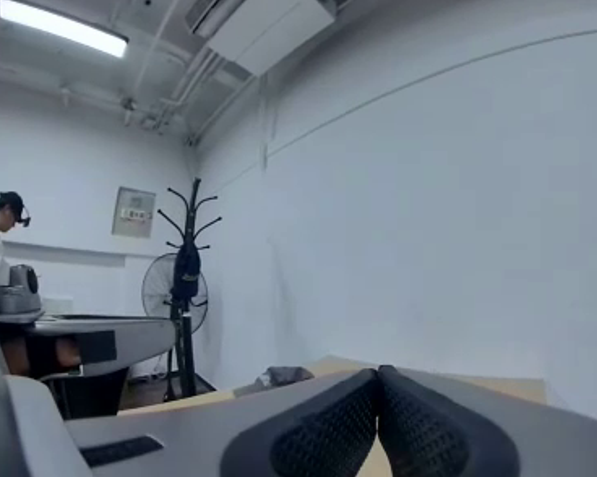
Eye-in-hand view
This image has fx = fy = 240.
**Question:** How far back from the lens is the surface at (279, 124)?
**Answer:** 83.7 in

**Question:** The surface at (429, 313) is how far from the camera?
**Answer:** 37.1 in

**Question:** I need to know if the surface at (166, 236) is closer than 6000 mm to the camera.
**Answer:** Yes

